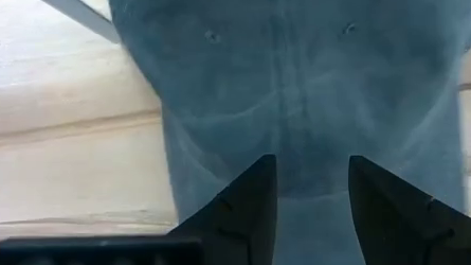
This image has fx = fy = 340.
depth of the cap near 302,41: 17.1 centimetres.
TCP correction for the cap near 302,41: Left 0.1 centimetres, then up 2.8 centimetres.
